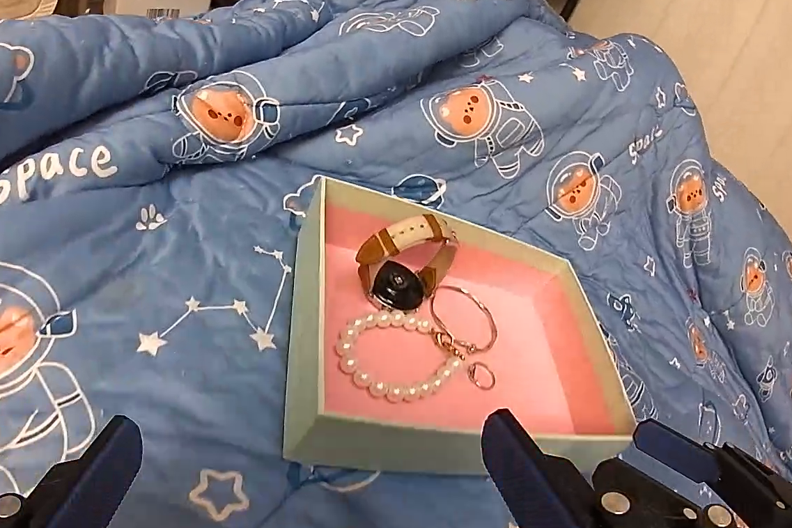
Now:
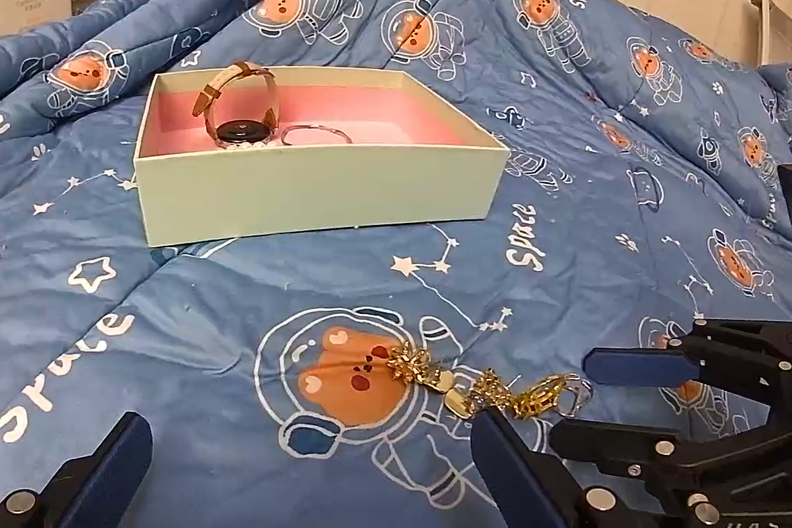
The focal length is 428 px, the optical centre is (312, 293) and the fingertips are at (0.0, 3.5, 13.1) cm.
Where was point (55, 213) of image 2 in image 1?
[170, 368]
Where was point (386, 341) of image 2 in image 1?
out of view
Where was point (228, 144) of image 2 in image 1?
[380, 305]
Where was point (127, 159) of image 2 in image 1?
[261, 285]
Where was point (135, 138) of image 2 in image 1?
[273, 247]
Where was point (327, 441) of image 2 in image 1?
out of view
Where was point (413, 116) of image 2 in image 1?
[556, 305]
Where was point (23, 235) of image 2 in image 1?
[125, 393]
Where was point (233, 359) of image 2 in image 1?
out of view
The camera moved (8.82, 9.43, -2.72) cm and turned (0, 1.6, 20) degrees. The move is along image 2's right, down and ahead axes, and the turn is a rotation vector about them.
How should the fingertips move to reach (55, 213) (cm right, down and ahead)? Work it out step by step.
In image 1: (170, 368)
Lens distortion: too large to triangulate
Estimated depth: about 20.2 cm
Right of the camera: about -14.2 cm
Down from the camera: about -4.4 cm
From the fingertips = (right, down, depth) - fingertips = (-14.2, -4.4, 20.2) - (0.0, 3.5, 13.1) = (-14.2, -7.9, 7.1) cm
Is that point where the fingertips would close? no
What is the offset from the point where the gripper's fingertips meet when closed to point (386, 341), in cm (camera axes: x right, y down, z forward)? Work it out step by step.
In image 1: out of view, so can't triangulate
Estimated depth: about 16.9 cm
Right of the camera = (x - centre x) * depth / focal length = (386 - 312) * 16.9 / 428 = 2.9 cm
Down from the camera = (y - centre y) * depth / focal length = (341 - 293) * 16.9 / 428 = 1.9 cm
From the fingertips = (right, down, depth) - fingertips = (2.9, 1.9, 16.9) - (0.0, 3.5, 13.1) = (2.9, -1.6, 3.8) cm
Is that point where the fingertips would close? no
